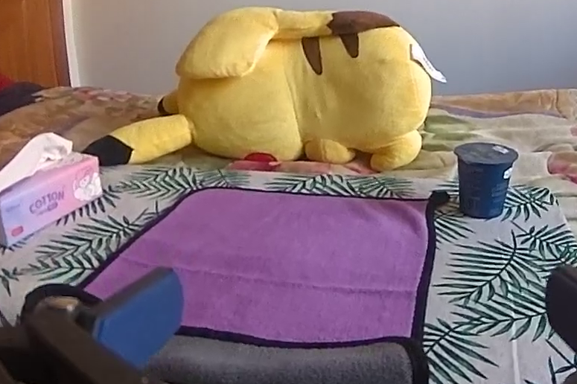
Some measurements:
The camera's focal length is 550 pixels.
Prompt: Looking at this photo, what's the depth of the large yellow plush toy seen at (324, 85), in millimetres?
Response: About 767 mm

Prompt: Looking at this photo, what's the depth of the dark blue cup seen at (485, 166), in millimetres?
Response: About 546 mm

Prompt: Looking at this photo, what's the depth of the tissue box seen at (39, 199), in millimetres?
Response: About 509 mm

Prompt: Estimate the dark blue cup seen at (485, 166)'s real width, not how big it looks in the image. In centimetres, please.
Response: About 5.3 cm

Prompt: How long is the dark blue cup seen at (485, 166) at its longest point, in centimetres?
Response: About 8.0 cm

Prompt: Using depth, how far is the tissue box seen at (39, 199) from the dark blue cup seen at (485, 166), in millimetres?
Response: About 469 mm

